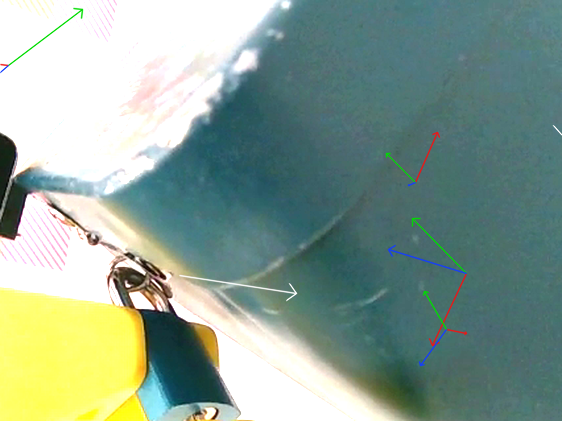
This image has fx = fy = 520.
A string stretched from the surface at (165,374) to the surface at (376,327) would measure 48 millimeters.
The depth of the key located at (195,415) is 92 millimeters.
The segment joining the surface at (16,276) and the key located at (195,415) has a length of 686 millimeters.
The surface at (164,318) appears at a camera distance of 102 millimeters.
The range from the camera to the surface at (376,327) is 61 millimeters.
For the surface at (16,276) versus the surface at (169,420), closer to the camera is the surface at (169,420).
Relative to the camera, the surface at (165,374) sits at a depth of 93 millimeters.
